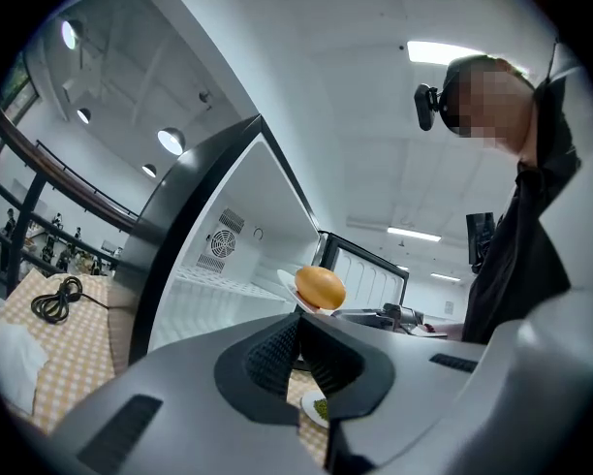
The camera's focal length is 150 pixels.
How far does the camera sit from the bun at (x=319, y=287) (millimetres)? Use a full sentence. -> The bun at (x=319, y=287) sits 244 millimetres from the camera.
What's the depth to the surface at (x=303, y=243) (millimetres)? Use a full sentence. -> Measured from the camera, the surface at (x=303, y=243) is 522 millimetres away.
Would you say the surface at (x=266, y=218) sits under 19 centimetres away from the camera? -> no
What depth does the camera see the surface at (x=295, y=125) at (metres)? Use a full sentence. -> The camera is separated from the surface at (x=295, y=125) by 1.489 metres.
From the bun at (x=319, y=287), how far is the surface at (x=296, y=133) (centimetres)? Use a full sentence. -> The surface at (x=296, y=133) lies at a distance from the bun at (x=319, y=287) of about 186.0 centimetres.
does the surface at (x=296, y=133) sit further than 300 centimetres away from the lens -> no
